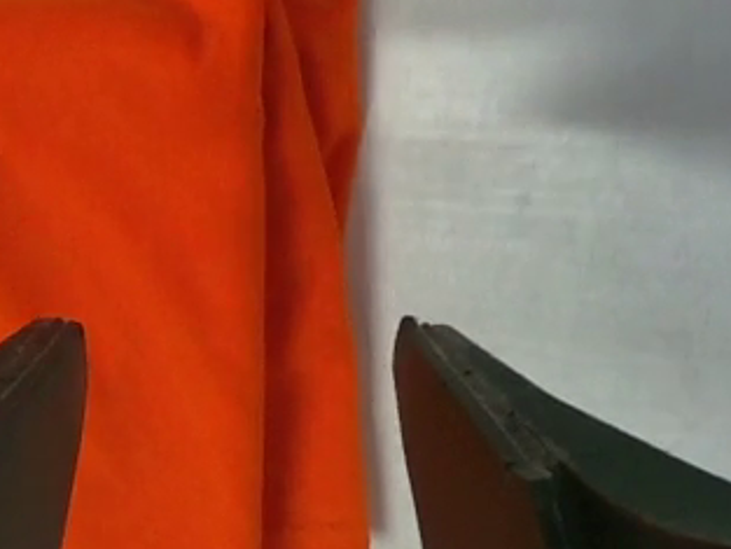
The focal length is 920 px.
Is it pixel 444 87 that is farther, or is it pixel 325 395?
pixel 325 395

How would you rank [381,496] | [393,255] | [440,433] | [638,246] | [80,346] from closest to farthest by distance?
[440,433], [80,346], [638,246], [393,255], [381,496]

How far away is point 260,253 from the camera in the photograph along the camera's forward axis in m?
0.19

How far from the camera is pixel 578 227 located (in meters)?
0.19

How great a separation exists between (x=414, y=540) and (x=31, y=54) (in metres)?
0.16

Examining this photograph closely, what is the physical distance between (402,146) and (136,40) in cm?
6.1

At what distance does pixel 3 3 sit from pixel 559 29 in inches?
4.39

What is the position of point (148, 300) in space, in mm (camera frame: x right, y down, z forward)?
(-48, 6, 202)

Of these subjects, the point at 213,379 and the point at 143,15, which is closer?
the point at 143,15

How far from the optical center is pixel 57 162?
0.631 ft

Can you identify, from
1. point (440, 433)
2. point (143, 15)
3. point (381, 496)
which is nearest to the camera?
point (440, 433)

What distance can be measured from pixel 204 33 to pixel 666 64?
0.09 meters

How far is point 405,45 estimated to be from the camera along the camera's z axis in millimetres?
187

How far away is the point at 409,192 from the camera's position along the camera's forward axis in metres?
0.20

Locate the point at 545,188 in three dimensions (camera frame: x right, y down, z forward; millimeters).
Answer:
(37, -18, 193)

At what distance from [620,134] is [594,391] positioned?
0.06m

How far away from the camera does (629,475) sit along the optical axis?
8.5 centimetres

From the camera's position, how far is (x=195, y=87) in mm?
175

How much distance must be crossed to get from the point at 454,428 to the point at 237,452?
11.4 centimetres

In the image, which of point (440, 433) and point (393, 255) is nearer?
point (440, 433)

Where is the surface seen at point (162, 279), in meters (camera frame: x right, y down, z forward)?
(-0.044, 0.001, 0.198)

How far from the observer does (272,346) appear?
0.687 ft

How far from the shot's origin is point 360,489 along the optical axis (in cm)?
23.4
